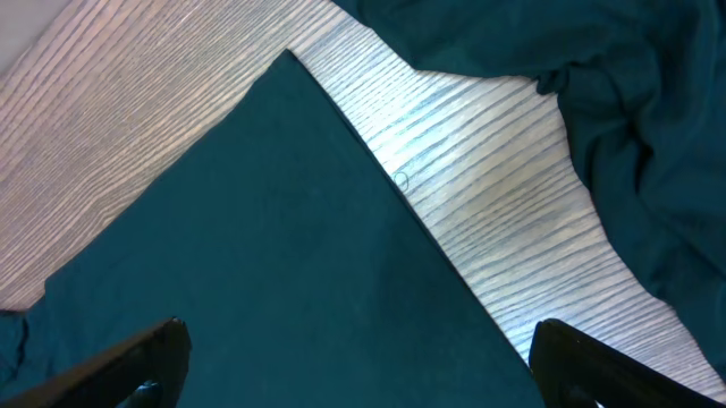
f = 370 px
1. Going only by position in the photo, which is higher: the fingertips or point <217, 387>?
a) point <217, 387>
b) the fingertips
b)
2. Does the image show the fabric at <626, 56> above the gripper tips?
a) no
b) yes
b)
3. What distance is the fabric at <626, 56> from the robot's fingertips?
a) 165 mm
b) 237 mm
b)
